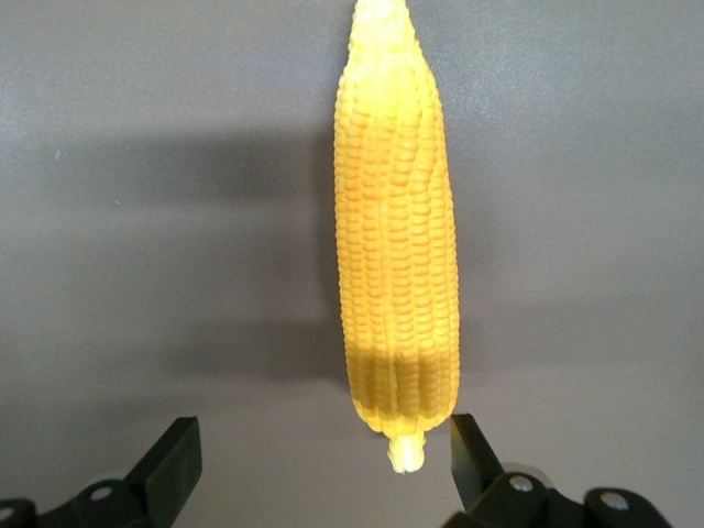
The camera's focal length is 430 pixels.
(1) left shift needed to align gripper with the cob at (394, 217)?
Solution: No
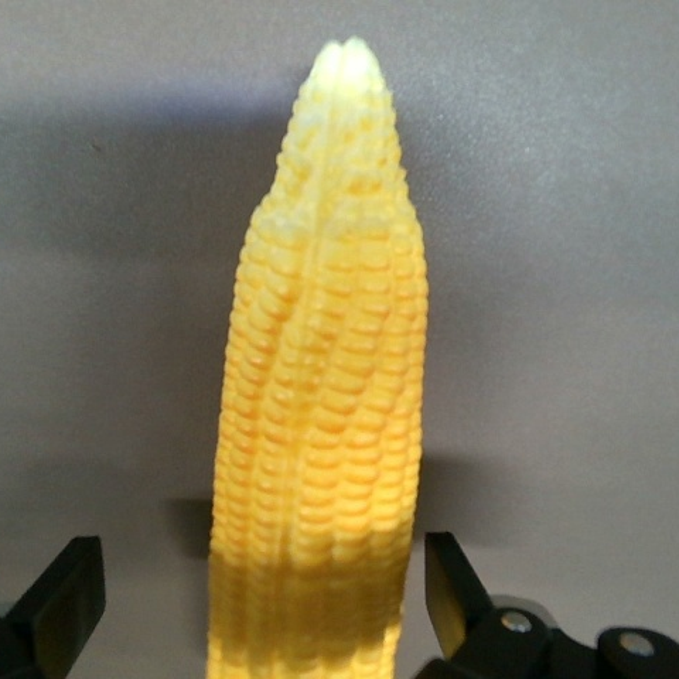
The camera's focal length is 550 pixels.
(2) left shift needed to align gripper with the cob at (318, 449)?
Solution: No
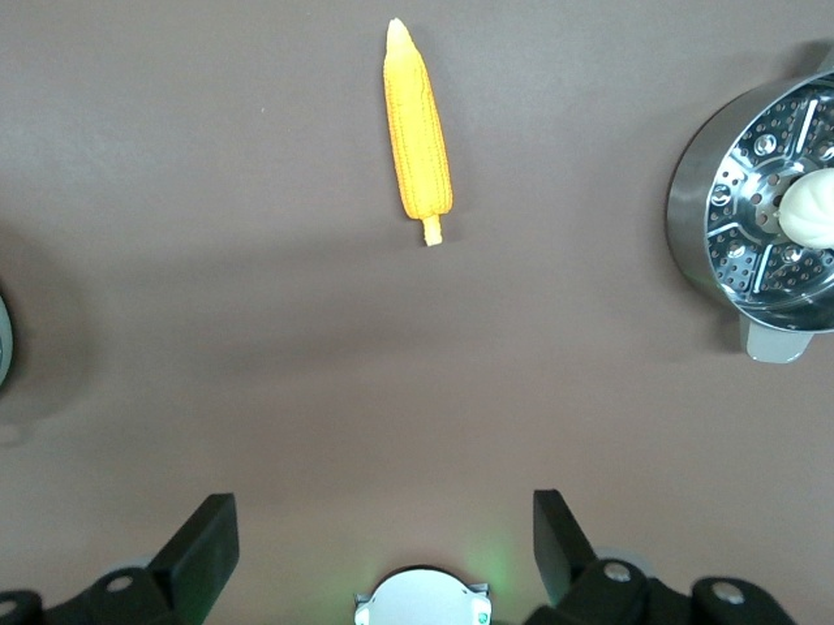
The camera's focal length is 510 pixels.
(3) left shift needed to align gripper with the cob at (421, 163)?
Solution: No
